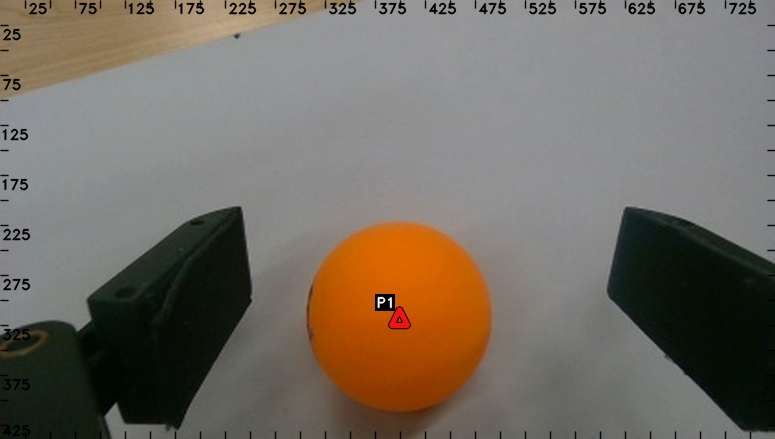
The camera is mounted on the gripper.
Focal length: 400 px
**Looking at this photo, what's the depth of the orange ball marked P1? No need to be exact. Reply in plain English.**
Looking through the camera, the orange ball marked P1 is about 8 cm away.

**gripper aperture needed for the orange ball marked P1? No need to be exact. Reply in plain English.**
The breadth of the orange ball marked P1 is about 4 cm.

